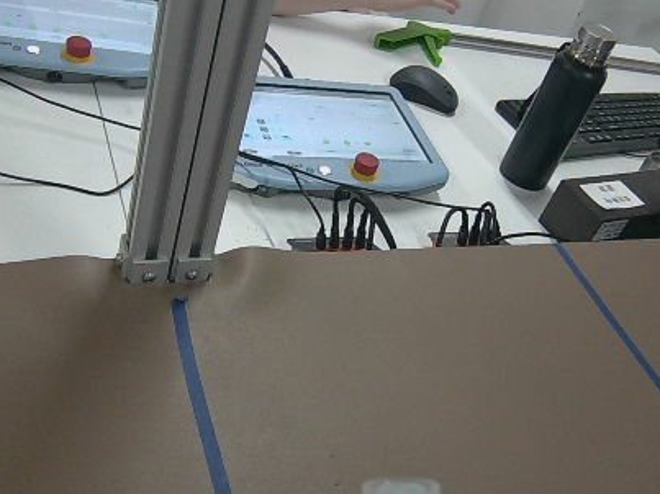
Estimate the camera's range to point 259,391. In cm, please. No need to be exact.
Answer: 53 cm
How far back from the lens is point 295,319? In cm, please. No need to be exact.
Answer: 59 cm
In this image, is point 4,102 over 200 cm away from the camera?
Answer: no
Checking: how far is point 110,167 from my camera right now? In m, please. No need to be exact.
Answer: 0.84 m
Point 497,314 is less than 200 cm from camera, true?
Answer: yes
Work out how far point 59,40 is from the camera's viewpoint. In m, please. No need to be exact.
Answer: 0.94 m
